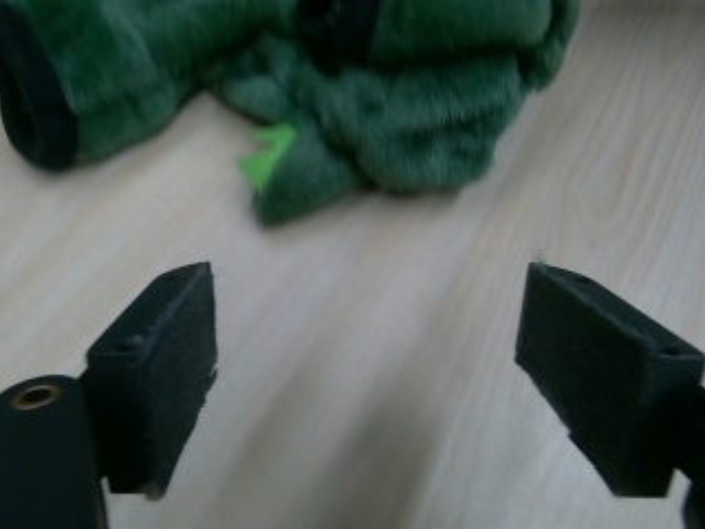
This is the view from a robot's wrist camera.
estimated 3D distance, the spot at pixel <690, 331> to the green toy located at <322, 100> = 137mm
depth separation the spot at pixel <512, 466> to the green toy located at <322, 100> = 27mm
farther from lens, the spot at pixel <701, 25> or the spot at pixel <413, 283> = the spot at pixel <701, 25>
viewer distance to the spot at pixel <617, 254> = 166mm
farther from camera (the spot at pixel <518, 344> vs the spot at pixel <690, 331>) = the spot at pixel <690, 331>
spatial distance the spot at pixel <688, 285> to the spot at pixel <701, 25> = 159mm
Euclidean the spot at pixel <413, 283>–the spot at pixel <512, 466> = 58mm
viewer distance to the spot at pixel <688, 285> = 163mm
